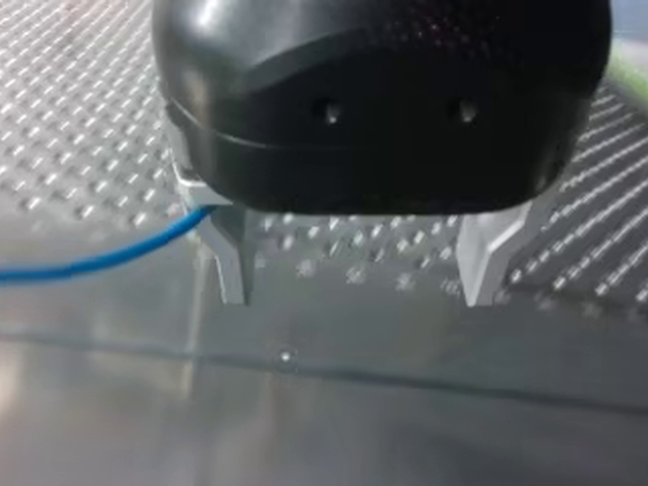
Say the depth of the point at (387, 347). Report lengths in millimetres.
211 mm
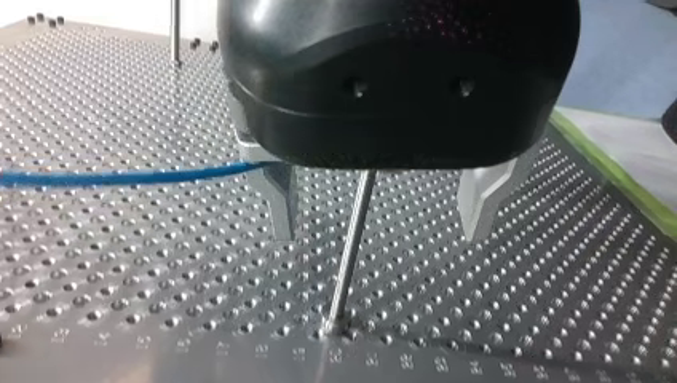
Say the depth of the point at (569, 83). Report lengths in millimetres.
999 mm
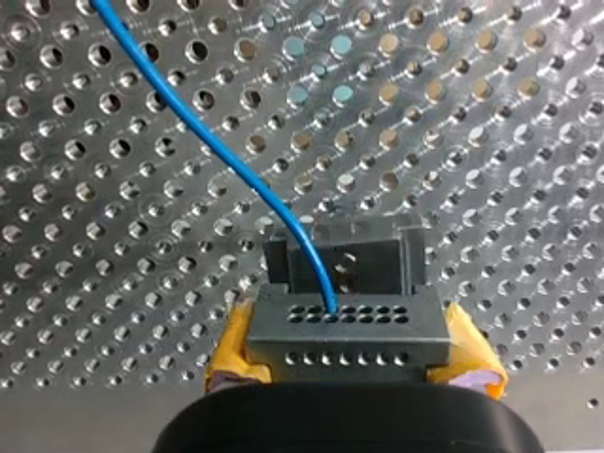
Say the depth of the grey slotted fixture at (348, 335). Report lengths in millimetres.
115 mm
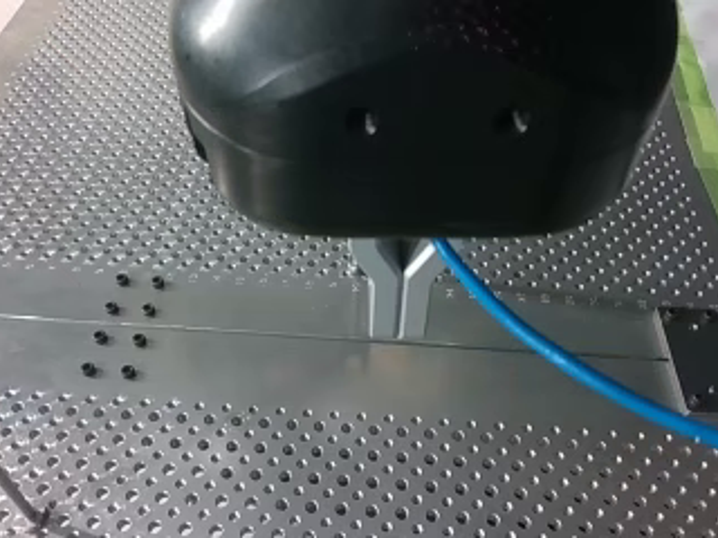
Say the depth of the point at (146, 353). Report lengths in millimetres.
526 mm
